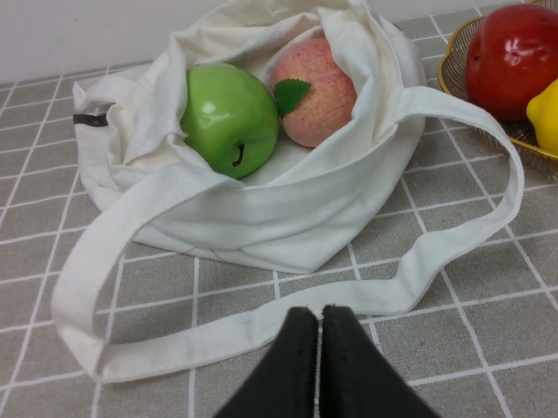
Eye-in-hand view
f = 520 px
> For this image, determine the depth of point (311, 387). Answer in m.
Approximately 0.088m.
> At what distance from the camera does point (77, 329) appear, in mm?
Approximately 251mm.
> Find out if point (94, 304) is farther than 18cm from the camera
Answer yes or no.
Yes.
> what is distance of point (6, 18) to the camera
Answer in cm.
Approximately 50.5cm.
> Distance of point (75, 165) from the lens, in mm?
Approximately 419mm.
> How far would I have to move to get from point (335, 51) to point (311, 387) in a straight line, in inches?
Approximately 10.9in.
